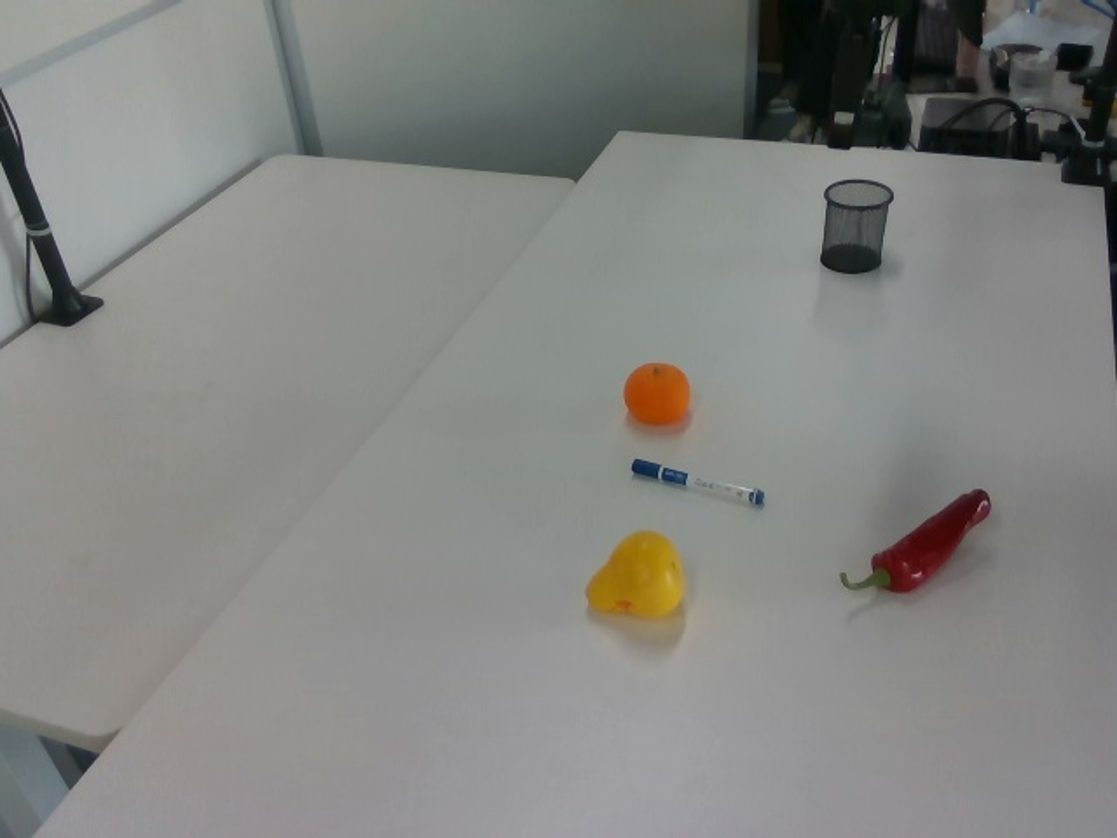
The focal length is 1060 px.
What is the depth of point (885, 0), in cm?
91.7
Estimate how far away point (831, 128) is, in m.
0.97
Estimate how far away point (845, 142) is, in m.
0.97
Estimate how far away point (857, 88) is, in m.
0.92
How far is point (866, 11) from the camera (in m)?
0.92
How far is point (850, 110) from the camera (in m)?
0.95
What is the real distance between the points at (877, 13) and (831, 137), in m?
0.11
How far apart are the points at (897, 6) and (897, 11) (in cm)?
0.5
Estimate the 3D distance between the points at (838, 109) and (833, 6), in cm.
8.8
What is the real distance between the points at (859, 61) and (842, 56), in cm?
1.6
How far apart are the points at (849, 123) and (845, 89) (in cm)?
10.1
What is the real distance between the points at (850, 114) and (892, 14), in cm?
8.8
